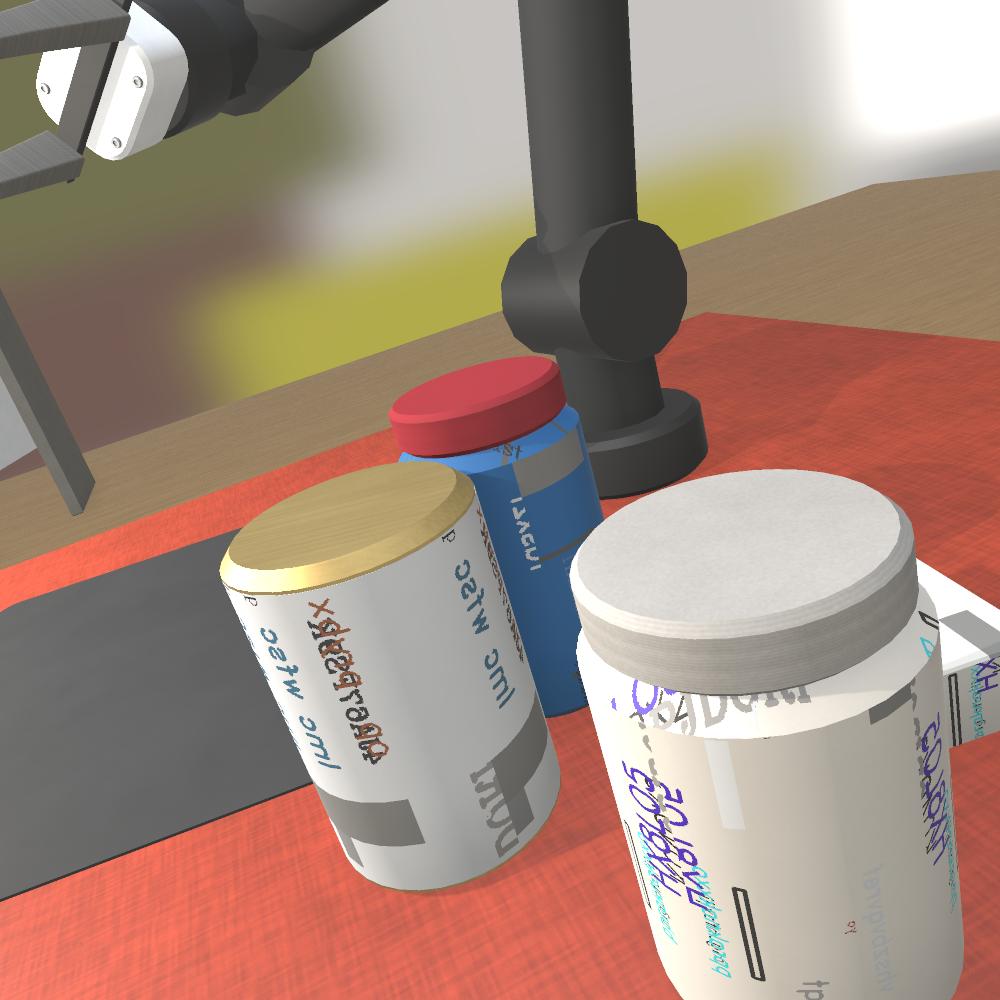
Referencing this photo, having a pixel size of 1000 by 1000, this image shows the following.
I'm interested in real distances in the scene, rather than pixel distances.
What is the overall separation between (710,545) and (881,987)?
91 mm

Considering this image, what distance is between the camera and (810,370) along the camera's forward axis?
571 mm

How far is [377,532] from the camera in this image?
205 mm

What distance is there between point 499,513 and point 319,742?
0.09 meters

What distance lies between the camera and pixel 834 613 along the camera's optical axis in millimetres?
128

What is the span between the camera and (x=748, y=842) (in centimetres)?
14.4

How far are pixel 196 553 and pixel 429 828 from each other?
0.39 metres

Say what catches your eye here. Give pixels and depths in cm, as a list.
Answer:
- can (399, 671): 20.6 cm

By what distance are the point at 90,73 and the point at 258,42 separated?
0.12 m

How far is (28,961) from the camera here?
0.26 meters

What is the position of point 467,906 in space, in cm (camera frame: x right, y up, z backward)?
(-0.9, -11.5, -23.0)

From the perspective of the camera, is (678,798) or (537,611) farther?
(537,611)

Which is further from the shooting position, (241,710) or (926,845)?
(241,710)

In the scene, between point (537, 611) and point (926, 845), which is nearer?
point (926, 845)

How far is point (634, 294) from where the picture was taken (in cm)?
42.1

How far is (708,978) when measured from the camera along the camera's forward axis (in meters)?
0.17

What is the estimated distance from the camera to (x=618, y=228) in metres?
0.41

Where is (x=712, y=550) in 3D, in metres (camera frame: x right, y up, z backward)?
(0.040, -0.009, -0.153)
